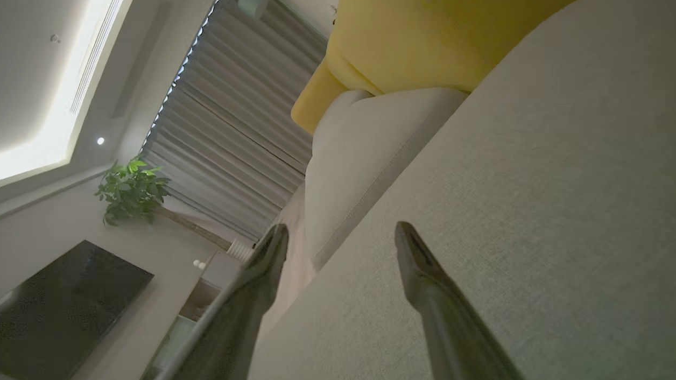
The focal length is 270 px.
As far as I can tell, the surface at [405, 78] is 0.92 m from the camera.
The estimated depth of the surface at [46, 272] from the camera is 1.95 m.
The surface at [70, 60] lies at roughly 2.30 m from the camera.
